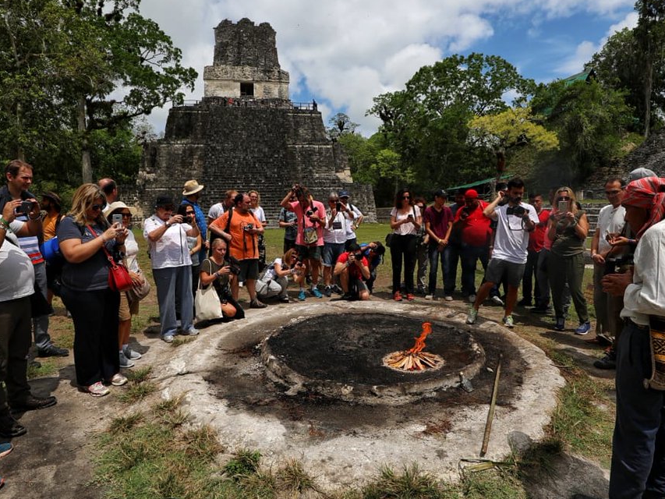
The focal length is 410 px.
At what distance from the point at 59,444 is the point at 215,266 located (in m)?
2.81

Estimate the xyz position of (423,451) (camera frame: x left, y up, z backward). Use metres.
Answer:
(-0.58, -1.29, -2.63)

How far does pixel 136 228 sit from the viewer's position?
19955mm

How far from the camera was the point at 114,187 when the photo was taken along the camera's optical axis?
4630mm

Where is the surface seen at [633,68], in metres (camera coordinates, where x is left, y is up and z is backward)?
(-24.29, 14.63, -33.85)

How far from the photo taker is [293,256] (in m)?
7.25

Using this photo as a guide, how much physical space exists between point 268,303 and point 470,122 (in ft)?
96.6

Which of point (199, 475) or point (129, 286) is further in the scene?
point (129, 286)

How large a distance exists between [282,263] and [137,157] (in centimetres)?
2534

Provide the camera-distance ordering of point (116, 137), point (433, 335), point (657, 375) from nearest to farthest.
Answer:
point (657, 375)
point (433, 335)
point (116, 137)

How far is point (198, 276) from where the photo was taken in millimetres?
5667

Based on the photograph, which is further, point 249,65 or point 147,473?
point 249,65

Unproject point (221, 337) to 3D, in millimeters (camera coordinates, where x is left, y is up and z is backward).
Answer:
(1295, -1017, -4759)

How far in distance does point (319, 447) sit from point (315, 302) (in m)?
3.86

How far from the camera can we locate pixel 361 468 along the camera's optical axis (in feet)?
8.13

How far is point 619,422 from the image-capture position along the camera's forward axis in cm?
217

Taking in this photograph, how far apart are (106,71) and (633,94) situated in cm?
3877

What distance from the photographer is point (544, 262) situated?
19.9ft

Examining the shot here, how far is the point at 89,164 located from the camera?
20.8m

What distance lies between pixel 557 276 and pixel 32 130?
16.7 m

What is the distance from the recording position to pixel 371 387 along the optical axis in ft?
10.7

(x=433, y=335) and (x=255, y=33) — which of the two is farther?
(x=255, y=33)

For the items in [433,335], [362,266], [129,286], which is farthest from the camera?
[362,266]
